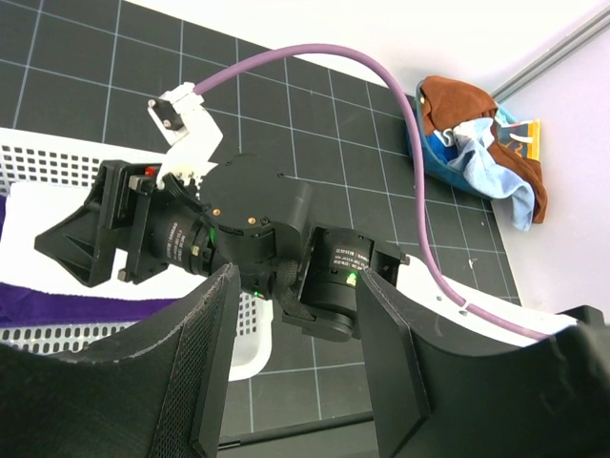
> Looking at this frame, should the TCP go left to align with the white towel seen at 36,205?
yes
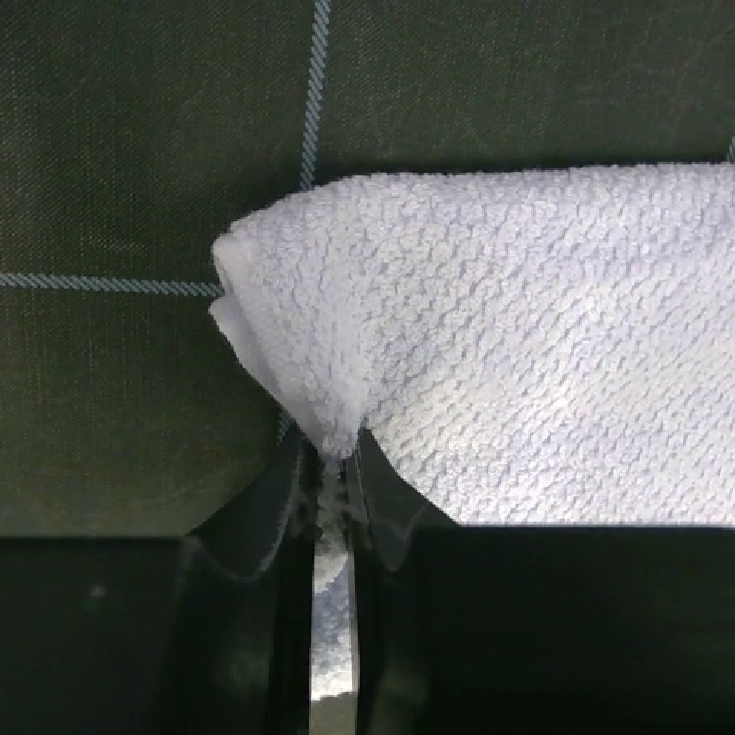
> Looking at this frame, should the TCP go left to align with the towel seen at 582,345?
no
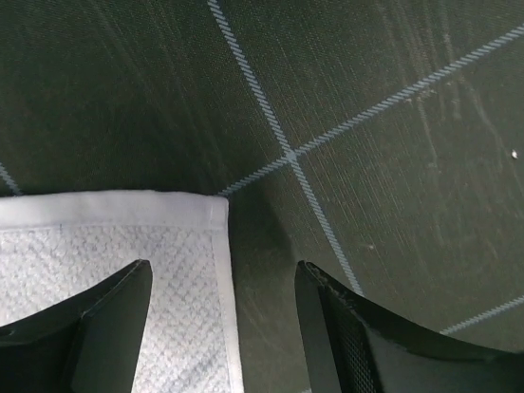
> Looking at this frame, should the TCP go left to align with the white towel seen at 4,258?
yes
